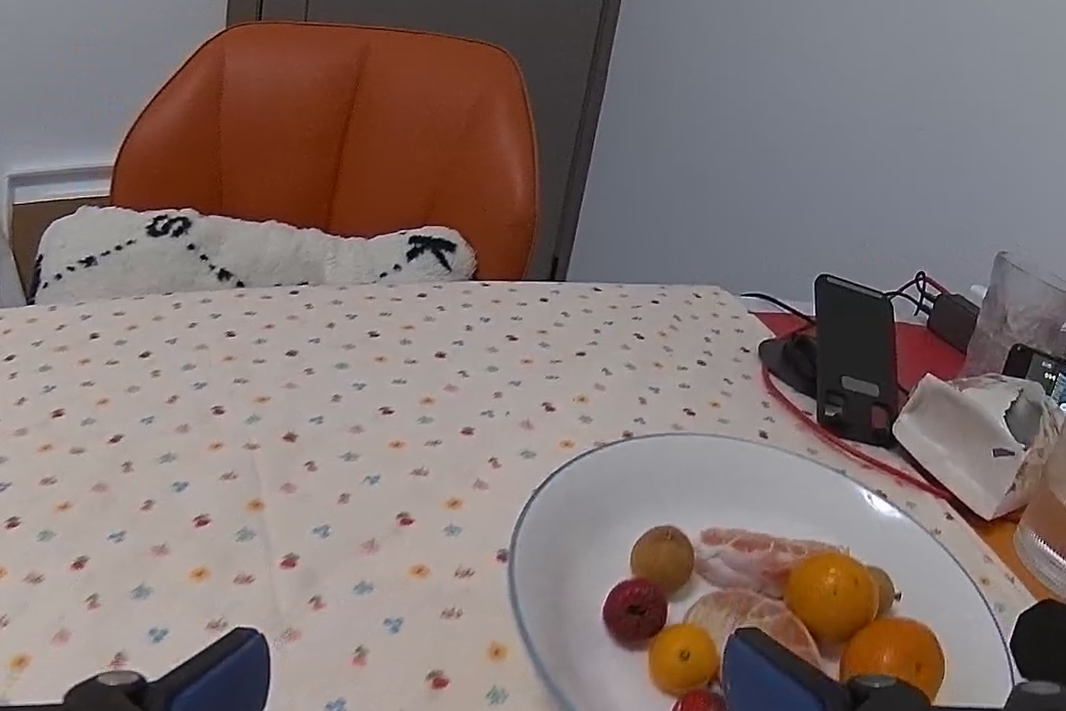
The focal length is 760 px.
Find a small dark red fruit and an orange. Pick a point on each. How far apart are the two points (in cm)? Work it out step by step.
Small dark red fruit: pixel (635, 611), depth ≈ 27.1 cm
Orange: pixel (896, 648), depth ≈ 24.5 cm
Offset across the image ≈ 9.6 cm
Depth offset = 27.1 − 24.5 = 2.6 cm
Straight-line distance = √(offset across the image² + depth offset²) = √(9.6² + 2.6²) = 9.9 cm
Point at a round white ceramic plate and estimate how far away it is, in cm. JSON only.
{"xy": [578, 528], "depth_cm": 30.0}
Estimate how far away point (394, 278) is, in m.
0.698
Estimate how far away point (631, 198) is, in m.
1.628
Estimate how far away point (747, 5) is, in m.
1.175
